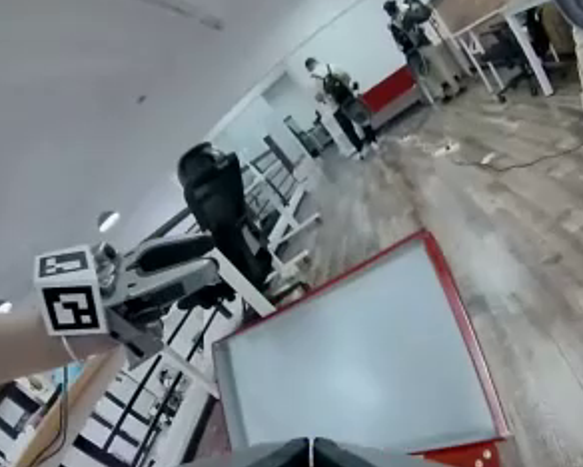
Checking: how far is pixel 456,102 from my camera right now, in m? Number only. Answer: 3.582
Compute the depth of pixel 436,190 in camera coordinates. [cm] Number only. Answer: 192.4
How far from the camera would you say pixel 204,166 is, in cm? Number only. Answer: 143.5
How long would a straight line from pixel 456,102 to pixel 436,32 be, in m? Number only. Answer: 1.702
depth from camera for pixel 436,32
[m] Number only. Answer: 4.278
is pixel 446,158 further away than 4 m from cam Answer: no
